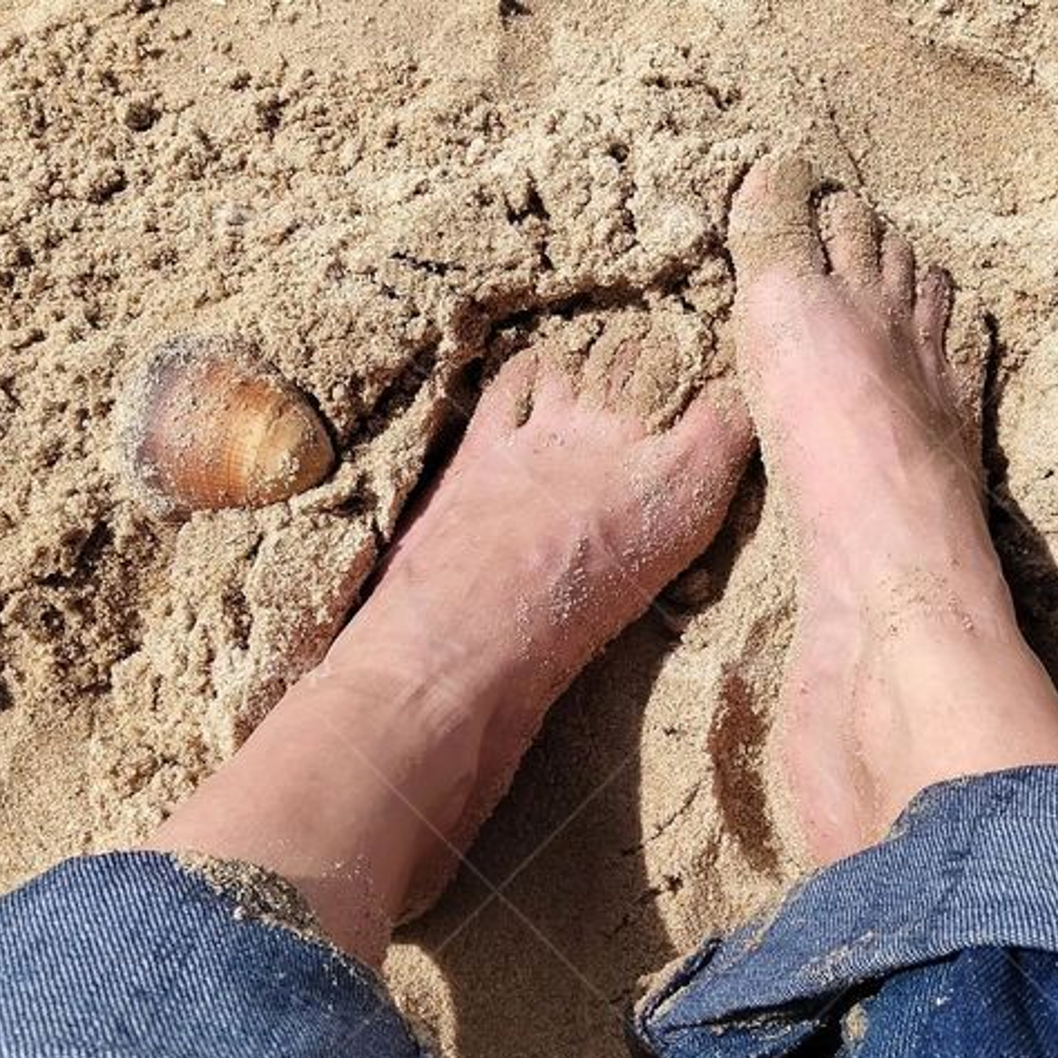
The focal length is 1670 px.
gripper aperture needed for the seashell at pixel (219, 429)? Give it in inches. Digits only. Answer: 2.3
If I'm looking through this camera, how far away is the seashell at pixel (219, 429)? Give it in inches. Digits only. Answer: 22.1
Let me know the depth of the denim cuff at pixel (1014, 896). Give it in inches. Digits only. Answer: 17.4
